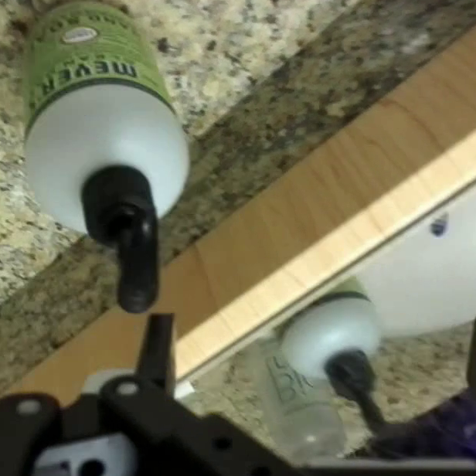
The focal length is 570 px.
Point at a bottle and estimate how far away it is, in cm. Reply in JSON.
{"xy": [105, 137], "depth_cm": 21.9}
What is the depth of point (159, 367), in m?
0.13
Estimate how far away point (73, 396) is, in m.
0.33
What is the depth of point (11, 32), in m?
0.29
